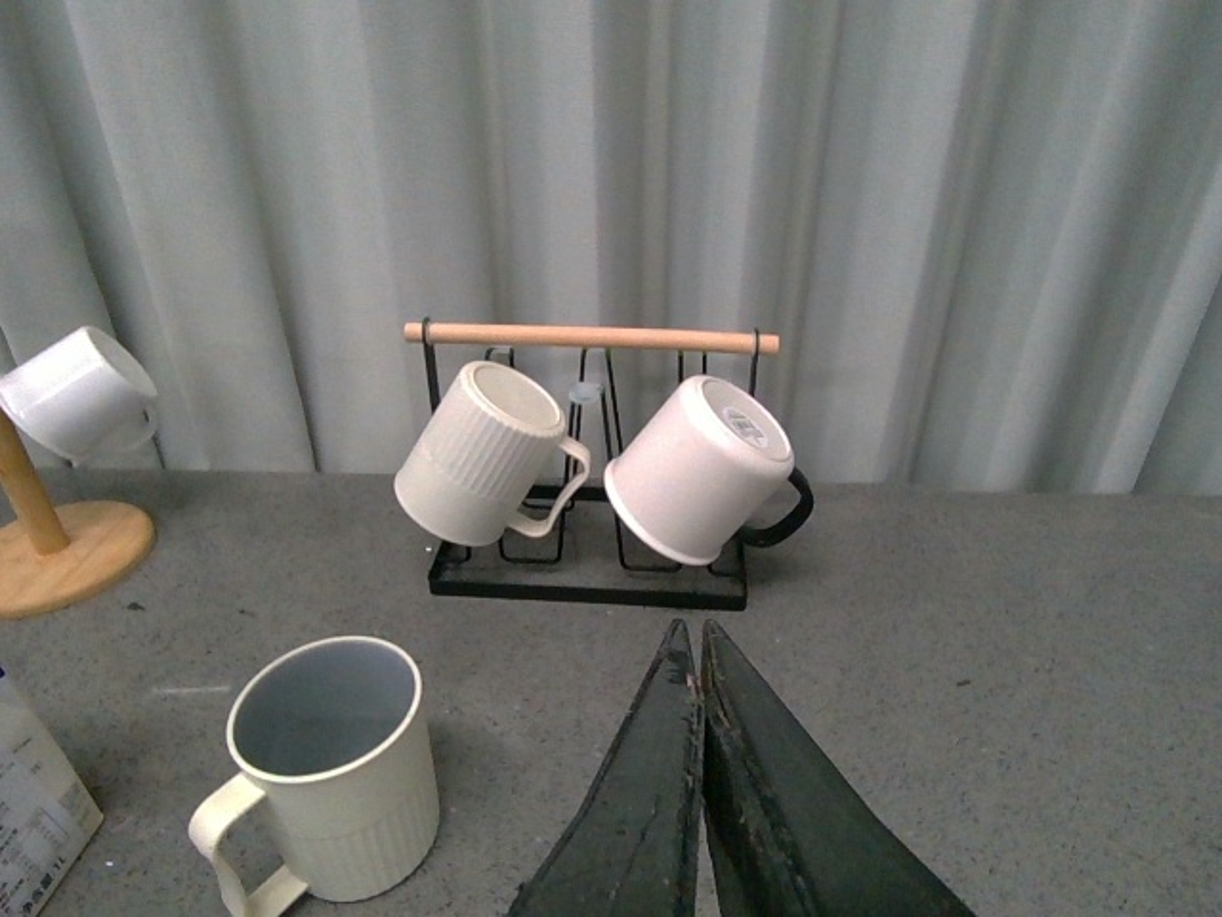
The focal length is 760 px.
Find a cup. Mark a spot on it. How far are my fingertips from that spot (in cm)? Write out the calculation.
Where the fingertips would meet: at (672, 638), depth ~ 10.0 cm
Cup: at (329, 730), depth ~ 38.2 cm
Forward = object depth - fingertip depth = 38.2 - 10.0 = 28.2 cm
Right of the fingertips ~ -15.1 cm
Down from the fingertips ~ 11.0 cm
Distance = sqrt(forward**2 + right**2 + down**2) = sqrt(28.2**2 + (-15.1)**2 + 11.0**2) = 33.8 cm
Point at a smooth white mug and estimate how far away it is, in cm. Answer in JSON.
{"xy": [711, 457], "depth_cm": 43.7}
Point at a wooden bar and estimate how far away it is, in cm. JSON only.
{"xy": [443, 333], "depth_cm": 51.0}
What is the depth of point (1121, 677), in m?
0.474
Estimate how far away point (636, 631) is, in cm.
50.9
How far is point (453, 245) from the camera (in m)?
0.585
